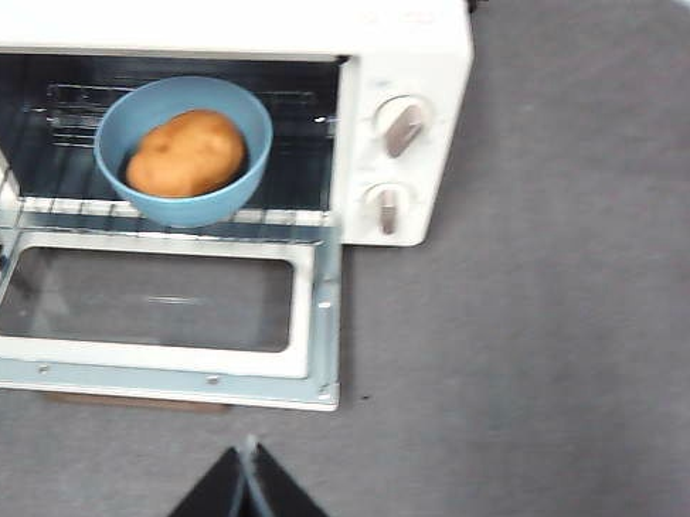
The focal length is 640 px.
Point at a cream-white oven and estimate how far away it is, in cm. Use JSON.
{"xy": [410, 58], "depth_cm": 36.9}
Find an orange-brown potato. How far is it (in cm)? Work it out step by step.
Pixel: (186, 155)
Edges: (129, 186), (238, 132)
Apparent size = √((238 − 129)² + (186 − 132)²) = 122 px
Physical size ≈ 8.6 cm
Distance = focal length × physical size ÷ apparent size = 640 × 8.6 ÷ 122 = 45.1 cm
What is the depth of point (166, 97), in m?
0.460
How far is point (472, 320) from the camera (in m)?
0.508
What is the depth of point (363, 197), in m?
0.474
